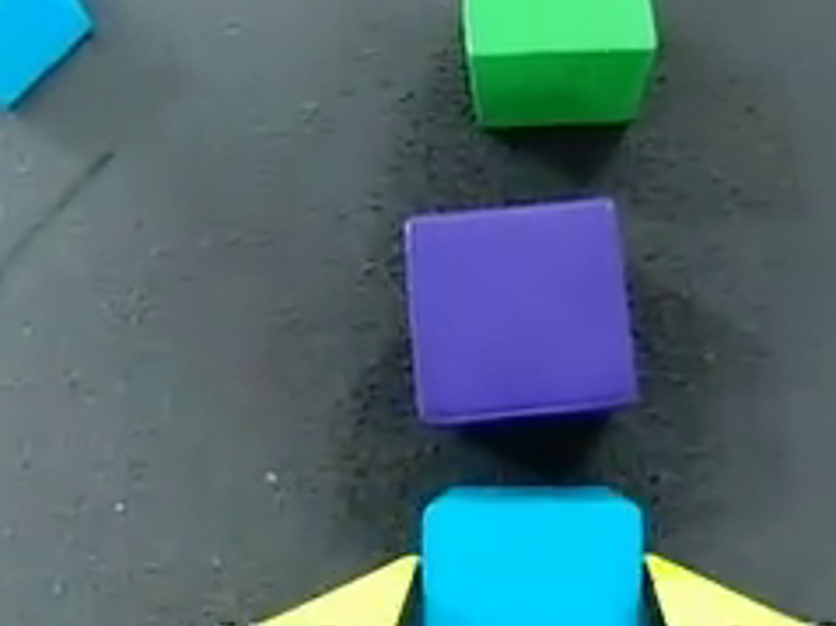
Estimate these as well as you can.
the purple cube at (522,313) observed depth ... 4 inches
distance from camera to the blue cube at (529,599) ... 4 inches
